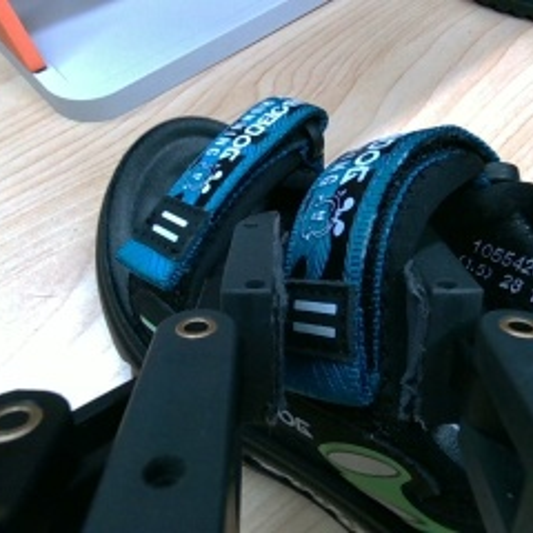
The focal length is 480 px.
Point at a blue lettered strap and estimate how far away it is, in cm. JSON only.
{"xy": [158, 252], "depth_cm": 11.6}
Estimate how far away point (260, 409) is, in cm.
8.1
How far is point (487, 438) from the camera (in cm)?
7.4
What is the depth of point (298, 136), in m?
0.136
